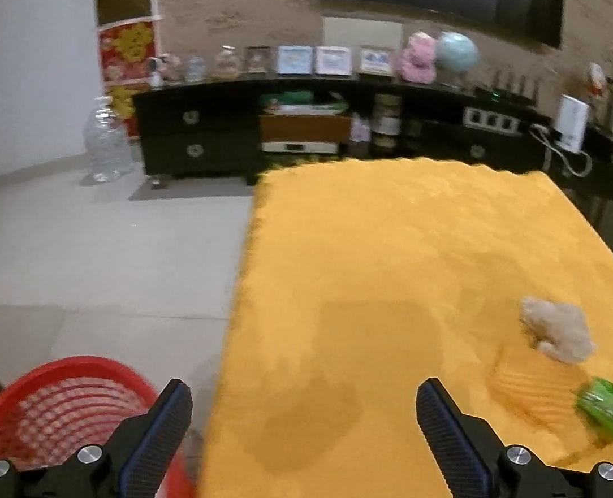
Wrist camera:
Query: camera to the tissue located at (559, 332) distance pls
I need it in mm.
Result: 224 mm
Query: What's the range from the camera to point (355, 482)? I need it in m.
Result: 0.175 m
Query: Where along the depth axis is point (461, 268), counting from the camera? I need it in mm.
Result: 351 mm
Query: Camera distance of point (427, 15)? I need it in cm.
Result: 133.5 cm
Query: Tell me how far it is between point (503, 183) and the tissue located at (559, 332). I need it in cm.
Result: 41.4 cm
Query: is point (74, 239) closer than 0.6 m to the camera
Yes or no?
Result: No
